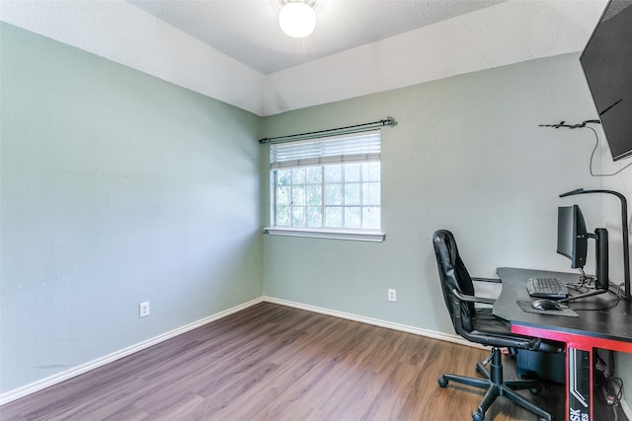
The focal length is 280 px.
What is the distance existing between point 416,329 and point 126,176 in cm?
290

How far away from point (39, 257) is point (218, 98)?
6.79 feet

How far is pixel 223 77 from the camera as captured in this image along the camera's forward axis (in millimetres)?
2908

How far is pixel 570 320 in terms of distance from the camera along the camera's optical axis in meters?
1.22

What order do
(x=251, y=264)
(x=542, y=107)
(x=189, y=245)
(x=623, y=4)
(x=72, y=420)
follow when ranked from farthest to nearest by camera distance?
(x=251, y=264) > (x=189, y=245) > (x=542, y=107) > (x=72, y=420) > (x=623, y=4)

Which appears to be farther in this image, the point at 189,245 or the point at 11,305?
the point at 189,245

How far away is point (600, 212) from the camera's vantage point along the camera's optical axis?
6.64ft

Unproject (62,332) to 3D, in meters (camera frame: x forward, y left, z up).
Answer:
(1.99, 1.78, -0.86)

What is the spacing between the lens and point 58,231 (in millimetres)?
1981

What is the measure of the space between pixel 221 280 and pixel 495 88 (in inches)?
126

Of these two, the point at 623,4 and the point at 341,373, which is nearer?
the point at 623,4

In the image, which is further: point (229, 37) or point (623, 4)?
point (229, 37)

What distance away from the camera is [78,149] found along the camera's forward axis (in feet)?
6.79

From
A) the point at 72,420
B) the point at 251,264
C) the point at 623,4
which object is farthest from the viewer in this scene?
the point at 251,264

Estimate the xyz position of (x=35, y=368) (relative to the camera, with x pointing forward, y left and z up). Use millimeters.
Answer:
(1874, 1863, -1048)

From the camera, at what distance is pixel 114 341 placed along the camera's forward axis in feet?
7.39

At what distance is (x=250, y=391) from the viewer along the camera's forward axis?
6.13 ft

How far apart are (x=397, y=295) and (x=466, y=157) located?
4.70 ft

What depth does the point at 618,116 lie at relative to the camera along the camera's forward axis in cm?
130

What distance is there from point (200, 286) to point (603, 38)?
3.35m

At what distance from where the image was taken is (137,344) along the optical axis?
2395 millimetres

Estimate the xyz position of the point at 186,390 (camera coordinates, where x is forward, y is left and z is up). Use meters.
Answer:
(1.88, 0.86, -1.20)

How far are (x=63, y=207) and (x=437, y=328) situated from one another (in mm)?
3159
